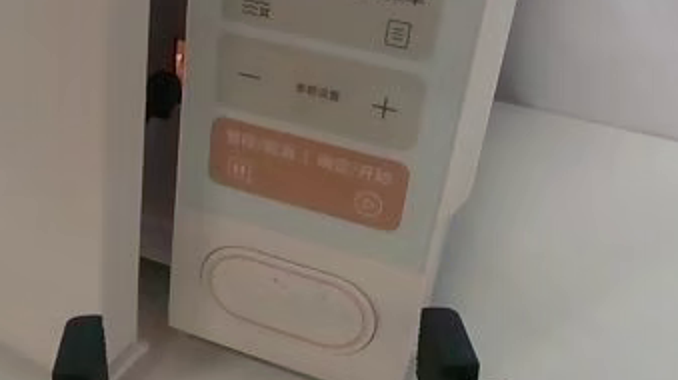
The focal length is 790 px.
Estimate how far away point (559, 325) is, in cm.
31.5
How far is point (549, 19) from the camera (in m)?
0.491
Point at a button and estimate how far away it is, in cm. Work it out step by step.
Location: (277, 295)
Edges: (203, 269), (375, 328)
Size in pixels = √((375 - 203)² + (328 - 269)²) = 182 px
Real size ≈ 5.8 cm
Depth = focal length × real size / size in pixels = 790 × 5.8 / 182 = 25.2 cm
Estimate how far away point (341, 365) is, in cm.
25.4
